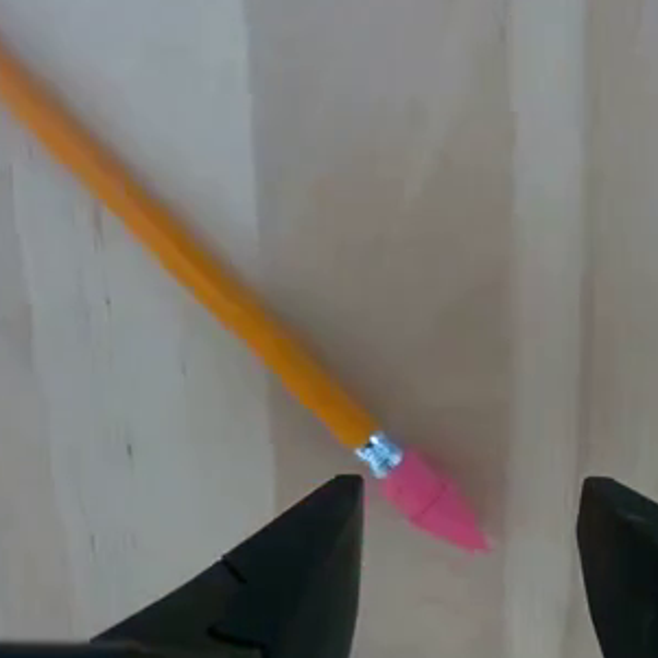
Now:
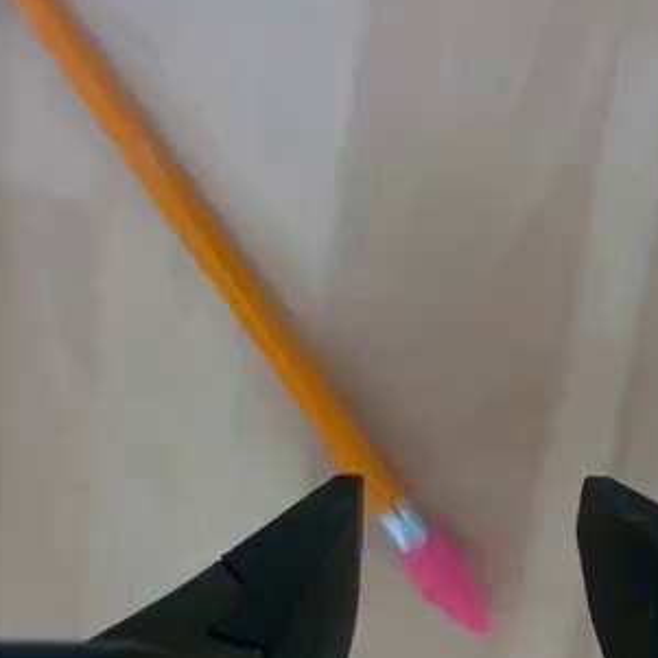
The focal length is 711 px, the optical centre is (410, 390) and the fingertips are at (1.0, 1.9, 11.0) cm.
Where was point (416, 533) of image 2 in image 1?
[391, 459]
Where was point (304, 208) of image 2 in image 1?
[221, 161]
